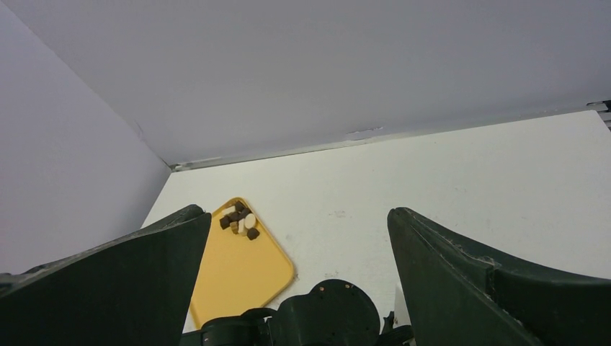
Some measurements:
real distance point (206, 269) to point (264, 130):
39cm
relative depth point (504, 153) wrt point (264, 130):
-25cm
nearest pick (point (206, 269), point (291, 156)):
point (206, 269)
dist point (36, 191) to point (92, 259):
84cm
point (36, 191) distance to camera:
71cm
